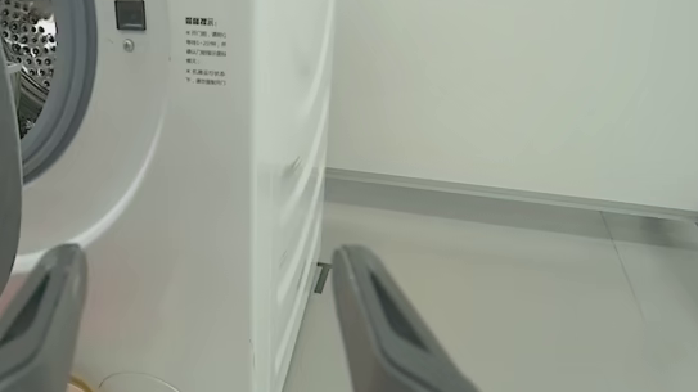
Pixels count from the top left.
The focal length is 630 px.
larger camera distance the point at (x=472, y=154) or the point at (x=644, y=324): the point at (x=472, y=154)
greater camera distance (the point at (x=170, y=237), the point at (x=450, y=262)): the point at (x=450, y=262)
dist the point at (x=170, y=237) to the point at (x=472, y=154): 749mm
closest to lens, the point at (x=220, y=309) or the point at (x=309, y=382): the point at (x=220, y=309)
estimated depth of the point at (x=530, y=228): 1225mm
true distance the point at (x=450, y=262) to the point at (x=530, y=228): 204mm
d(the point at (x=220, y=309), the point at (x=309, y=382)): 312mm
